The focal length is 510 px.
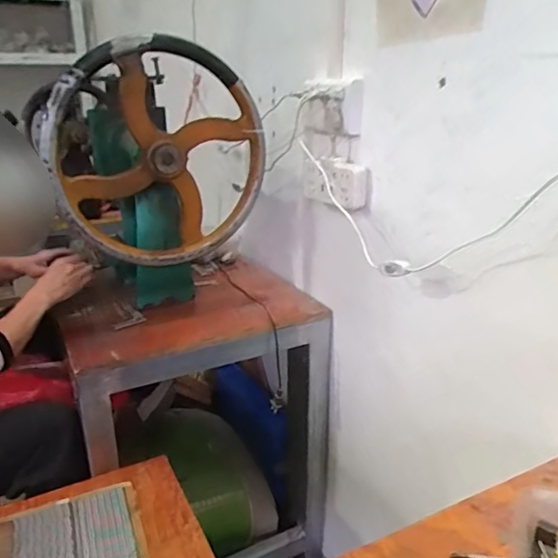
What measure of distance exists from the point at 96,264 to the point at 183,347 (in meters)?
0.327

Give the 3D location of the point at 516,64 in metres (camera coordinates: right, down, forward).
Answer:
(0.278, -0.250, 0.597)

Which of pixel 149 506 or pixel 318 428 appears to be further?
pixel 318 428

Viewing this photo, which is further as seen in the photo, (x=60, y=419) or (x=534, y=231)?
(x=60, y=419)

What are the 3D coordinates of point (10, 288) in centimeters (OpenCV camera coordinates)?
(-74.1, 2.5, 141.1)

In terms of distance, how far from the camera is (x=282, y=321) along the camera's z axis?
1.040 m

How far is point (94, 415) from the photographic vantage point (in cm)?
89.2

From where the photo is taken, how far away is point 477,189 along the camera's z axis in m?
0.699

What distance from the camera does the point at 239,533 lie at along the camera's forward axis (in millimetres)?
1246

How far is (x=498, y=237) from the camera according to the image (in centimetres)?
65.4

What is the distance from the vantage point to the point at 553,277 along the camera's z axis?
62.1cm

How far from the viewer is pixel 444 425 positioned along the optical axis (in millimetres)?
842

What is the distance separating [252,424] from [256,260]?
1.397 ft

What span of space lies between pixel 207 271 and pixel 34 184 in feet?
2.128

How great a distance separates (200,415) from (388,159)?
96.9 cm

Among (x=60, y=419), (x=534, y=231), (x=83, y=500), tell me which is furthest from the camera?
(x=60, y=419)

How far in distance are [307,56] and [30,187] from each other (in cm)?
91.4

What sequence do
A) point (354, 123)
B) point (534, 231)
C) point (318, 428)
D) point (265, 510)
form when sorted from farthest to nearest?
point (265, 510) → point (318, 428) → point (354, 123) → point (534, 231)

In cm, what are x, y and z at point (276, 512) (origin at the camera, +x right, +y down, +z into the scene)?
(-0.6, 58.2, 127.1)

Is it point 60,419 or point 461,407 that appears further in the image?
point 60,419

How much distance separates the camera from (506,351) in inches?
27.91

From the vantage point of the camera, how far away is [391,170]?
2.735 feet

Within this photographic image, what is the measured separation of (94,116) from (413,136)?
0.659 m
